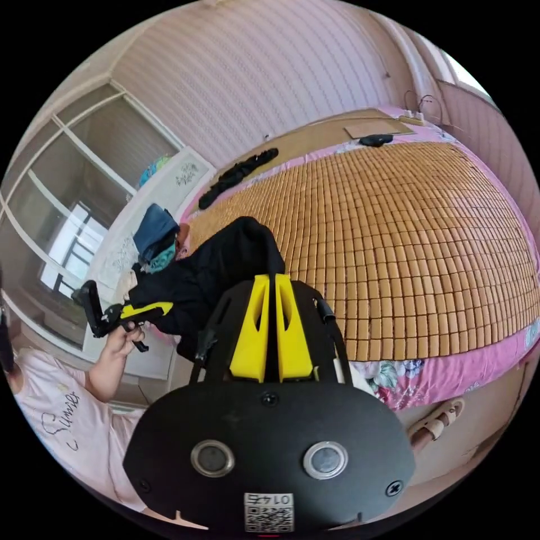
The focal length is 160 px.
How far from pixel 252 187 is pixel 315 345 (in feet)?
3.330

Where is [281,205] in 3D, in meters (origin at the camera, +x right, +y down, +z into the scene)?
(0.042, -0.299, 0.628)

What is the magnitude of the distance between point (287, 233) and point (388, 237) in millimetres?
322

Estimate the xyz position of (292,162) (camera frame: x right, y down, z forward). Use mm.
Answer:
(126, -671, 791)

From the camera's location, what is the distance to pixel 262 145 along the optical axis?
1.357 metres

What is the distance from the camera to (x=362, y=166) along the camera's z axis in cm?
48.7

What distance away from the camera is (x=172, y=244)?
83.2 centimetres

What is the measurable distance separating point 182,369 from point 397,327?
181.0 centimetres

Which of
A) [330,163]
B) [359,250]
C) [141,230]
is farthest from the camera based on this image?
[141,230]

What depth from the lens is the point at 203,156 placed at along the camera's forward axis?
163.5cm

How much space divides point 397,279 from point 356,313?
0.122 meters

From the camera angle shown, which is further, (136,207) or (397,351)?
(136,207)

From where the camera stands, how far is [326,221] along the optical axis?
460mm

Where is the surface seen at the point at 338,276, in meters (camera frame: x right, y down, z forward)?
(0.163, 0.002, 0.361)

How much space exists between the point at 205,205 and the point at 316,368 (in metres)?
1.398

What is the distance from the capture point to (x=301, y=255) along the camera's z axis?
449 mm

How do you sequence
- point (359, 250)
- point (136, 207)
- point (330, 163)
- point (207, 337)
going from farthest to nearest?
point (136, 207), point (330, 163), point (359, 250), point (207, 337)

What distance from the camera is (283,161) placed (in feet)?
2.837

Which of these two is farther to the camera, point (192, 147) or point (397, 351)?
point (192, 147)

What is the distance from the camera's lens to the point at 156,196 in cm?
120.8

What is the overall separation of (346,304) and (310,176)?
0.597 meters

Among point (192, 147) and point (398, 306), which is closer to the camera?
point (398, 306)

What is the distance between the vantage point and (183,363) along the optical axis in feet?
4.382
